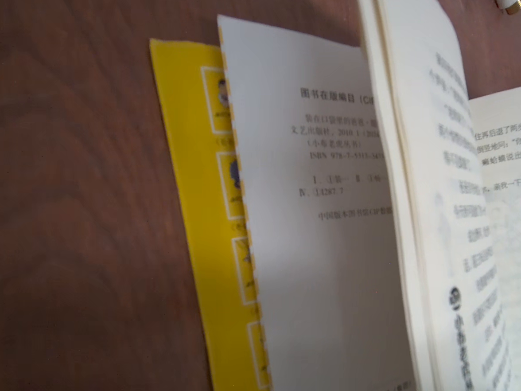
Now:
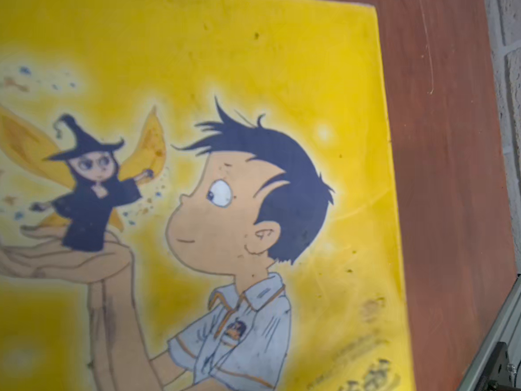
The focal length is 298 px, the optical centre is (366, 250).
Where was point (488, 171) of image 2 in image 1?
out of view
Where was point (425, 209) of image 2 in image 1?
out of view
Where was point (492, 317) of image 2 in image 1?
out of view
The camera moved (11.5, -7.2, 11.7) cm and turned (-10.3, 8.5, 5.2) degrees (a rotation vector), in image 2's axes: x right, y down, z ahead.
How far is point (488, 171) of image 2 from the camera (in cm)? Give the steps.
Match in image 1: out of view, so can't triangulate
Estimated depth ≈ 41.6 cm
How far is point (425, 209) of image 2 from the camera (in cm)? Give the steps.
Match in image 1: out of view, so can't triangulate
Estimated depth ≈ 26.5 cm
